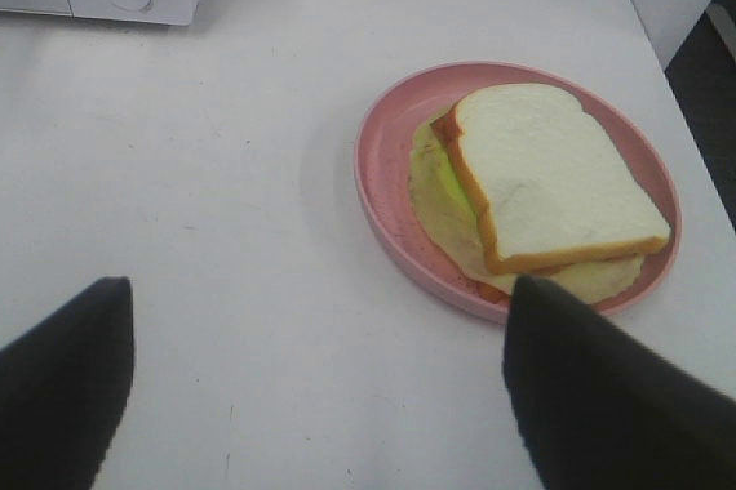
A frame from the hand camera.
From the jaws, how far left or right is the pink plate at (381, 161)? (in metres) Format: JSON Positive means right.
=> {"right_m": 0.047}
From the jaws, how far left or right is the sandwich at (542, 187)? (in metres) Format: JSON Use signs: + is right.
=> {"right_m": 0.137}
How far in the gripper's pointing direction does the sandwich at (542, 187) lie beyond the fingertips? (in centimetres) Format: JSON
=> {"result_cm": 25.1}
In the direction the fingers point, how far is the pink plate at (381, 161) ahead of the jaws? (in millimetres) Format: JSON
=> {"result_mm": 309}
